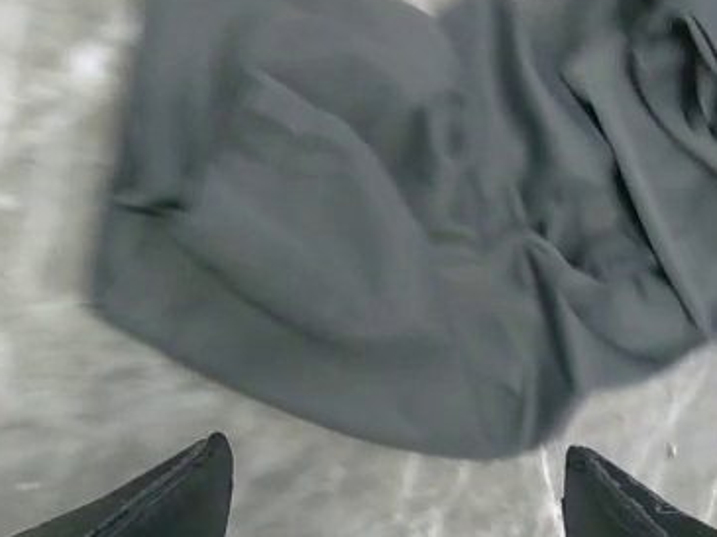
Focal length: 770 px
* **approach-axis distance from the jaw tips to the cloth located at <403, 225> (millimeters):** 167
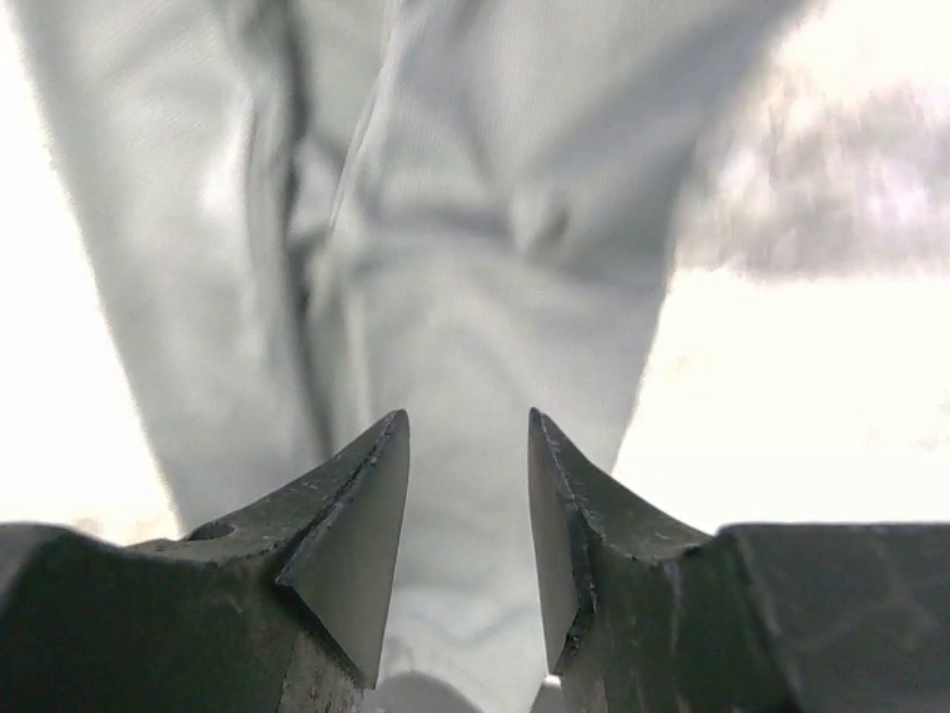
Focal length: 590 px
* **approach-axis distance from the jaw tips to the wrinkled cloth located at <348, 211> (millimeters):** 81
